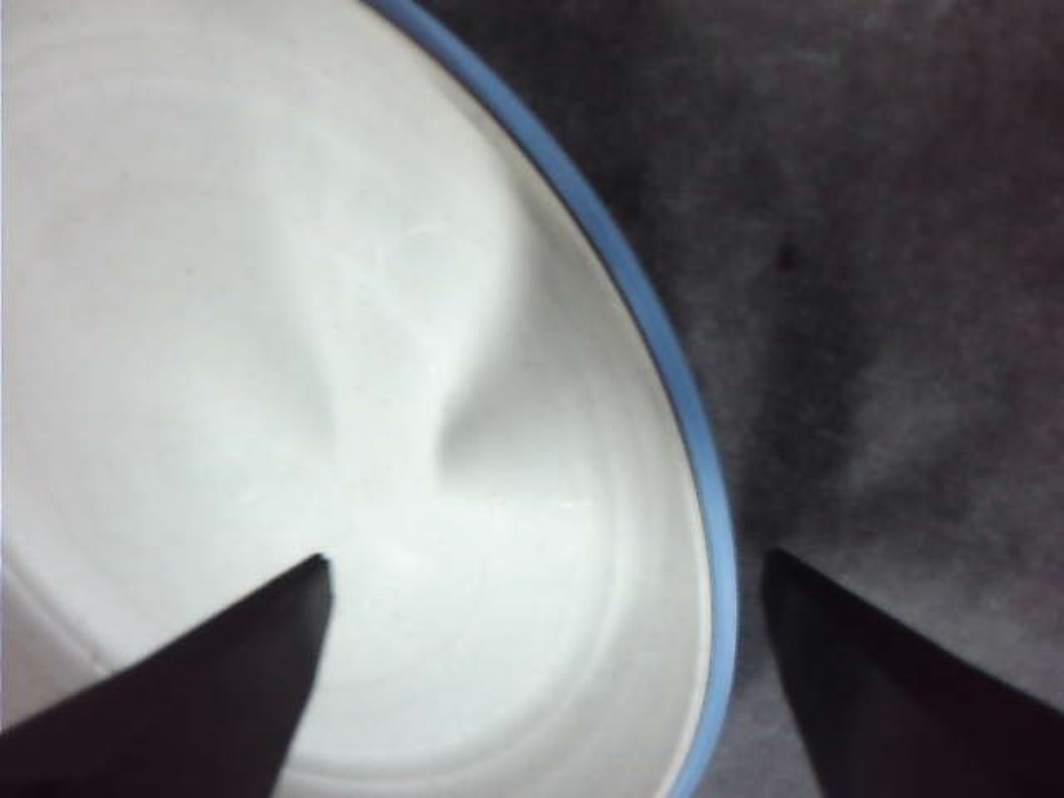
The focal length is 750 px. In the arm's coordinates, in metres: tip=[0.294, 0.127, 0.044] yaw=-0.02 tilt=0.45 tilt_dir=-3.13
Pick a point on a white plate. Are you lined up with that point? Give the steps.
White plate: pixel (311, 316)
Spot straight below the gripper: (568, 554)
Offset right in the picture ≈ -0.051 m
Offset up in the picture ≈ 0.036 m
Picture right, in the arm's axes = (cos(yaw), sin(yaw)) = (cos(-0.02), sin(-0.02)) = (1.000, -0.020)
Picture up, in the arm's axes = (-sin(yaw), cos(yaw)) = (0.020, 1.000)
Move = offset right × picture right + offset up × picture up = -0.051 × (1.000, -0.020) + 0.036 × (0.020, 1.000) = (-0.050, 0.037) m
New position = tip + move = (0.294, 0.127) + (-0.050, 0.037) = (0.244, 0.164) m
Distance to move = √((-0.050)² + 0.037²) = 0.062 m
Lined up (within 0.02 m)? 0.062 ≥ 0.02, so no
